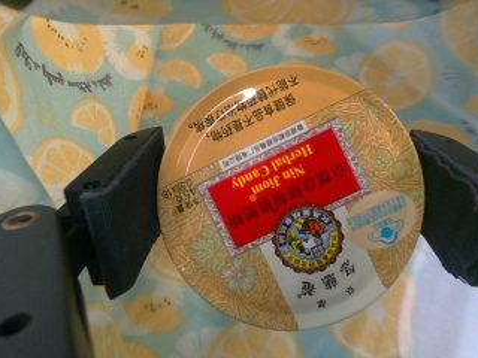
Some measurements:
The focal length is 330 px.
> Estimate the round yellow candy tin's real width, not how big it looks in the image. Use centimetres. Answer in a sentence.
The width across the round yellow candy tin works out to 6.5 cm.
